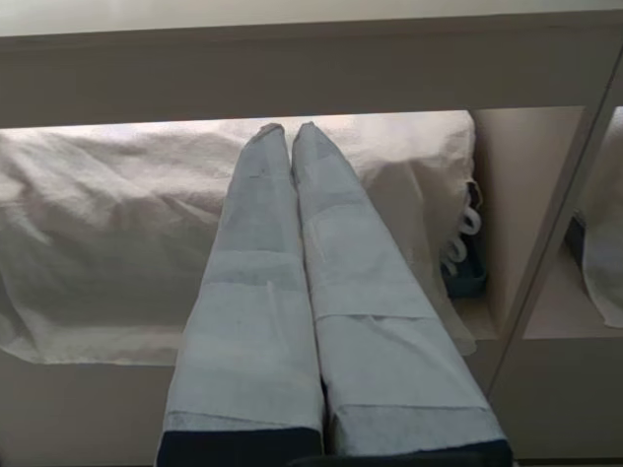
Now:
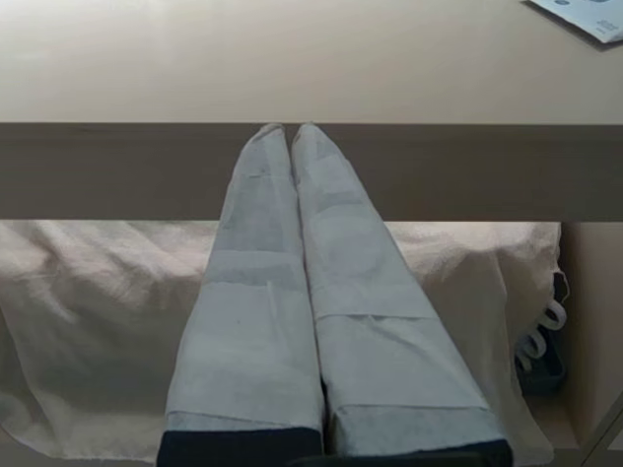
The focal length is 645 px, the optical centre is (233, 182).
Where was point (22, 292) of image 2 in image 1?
[1, 218]
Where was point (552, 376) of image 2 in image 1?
[475, 278]
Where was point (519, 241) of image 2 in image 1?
[433, 154]
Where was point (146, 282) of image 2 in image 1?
[109, 205]
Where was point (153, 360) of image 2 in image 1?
[120, 275]
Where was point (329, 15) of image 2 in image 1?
out of view
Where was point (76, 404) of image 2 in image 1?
[55, 318]
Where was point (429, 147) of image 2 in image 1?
[306, 43]
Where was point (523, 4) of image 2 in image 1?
out of view
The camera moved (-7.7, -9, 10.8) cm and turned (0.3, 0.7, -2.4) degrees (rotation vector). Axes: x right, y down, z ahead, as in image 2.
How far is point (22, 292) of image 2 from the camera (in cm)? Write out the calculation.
In image 1: (1, 218)
Lens distortion: small
Corrected for the turn = (1, 218) rotated by (-0.3, -0.7, 2.4) degrees = (-9, 212)
Shift in y = 212 - 292 = -80 px
Pixels from centre = 212 - 182 = 30 px
Depth = (focal length * move down - pixels from centre * move ahead) / shift = (645 * (-9) - 30 * 10.8) / (-80) = (-5805 - 324) / (-80) = -6129 / (-80) = 76.6 cm
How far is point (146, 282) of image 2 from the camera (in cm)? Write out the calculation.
In image 1: (109, 205)
Lens distortion: small
Corrected for the turn = (109, 205) rotated by (-0.3, -0.7, 2.4) degrees = (100, 203)
Shift in y = 203 - 282 = -79 px
Pixels from centre = 203 - 182 = 21 px
Depth = (focal length * move down - pixels from centre * move ahead) / shift = (645 * (-9) - 21 * 10.8) / (-79) = (-5805 - 226.8) / (-79) = -6031.8 / (-79) = 76.4 cm
